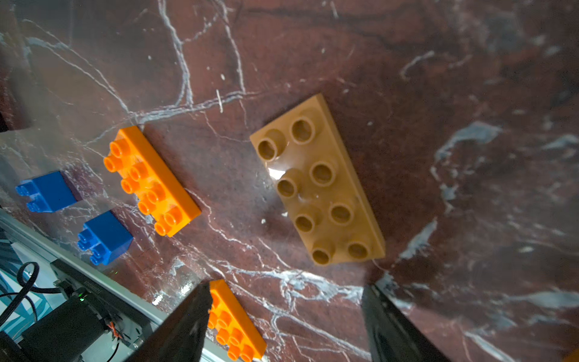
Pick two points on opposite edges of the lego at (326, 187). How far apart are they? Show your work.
Real span ≈ 3.2 cm
Edge pixels: (286, 208), (355, 173)
Span in the image = sqrt((355 - 286)^2 + (208 - 173)^2) = 77 px
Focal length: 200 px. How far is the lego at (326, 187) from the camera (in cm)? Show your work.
Distance from the camera = focal length * real span / span in the image = 200 * 3.2 / 77 = 8.3 cm
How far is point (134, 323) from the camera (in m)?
0.25
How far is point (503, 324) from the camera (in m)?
0.08
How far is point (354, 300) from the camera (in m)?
0.11
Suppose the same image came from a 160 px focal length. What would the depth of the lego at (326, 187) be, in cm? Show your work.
Distance from the camera = focal length * real span / span in the image = 160 * 3.2 / 77 = 6.6 cm
